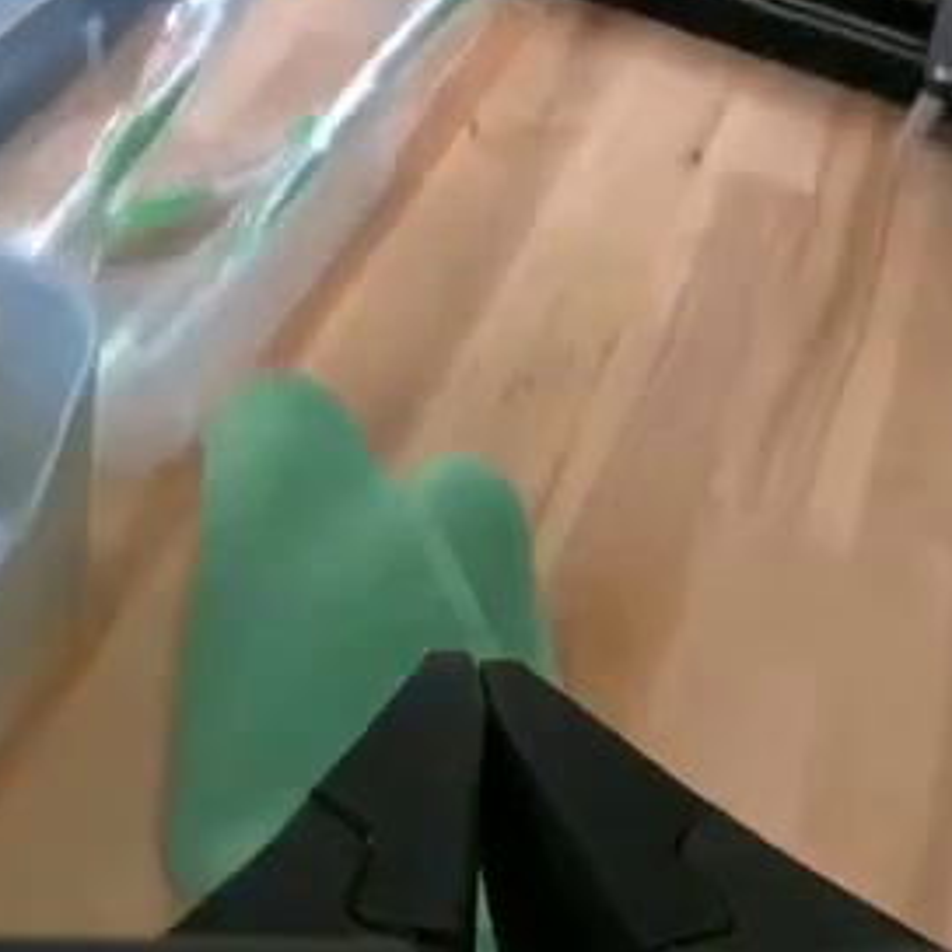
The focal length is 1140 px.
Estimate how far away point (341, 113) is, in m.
0.34
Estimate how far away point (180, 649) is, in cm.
29.7
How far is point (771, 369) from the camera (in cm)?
38.2
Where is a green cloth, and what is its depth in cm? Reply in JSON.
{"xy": [362, 572], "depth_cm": 28.3}
